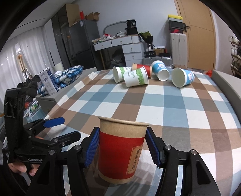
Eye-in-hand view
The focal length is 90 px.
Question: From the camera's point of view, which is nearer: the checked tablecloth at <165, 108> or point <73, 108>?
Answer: the checked tablecloth at <165, 108>

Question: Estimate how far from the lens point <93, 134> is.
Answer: 9.5 centimeters

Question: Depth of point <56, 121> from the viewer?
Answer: 18.4 centimeters

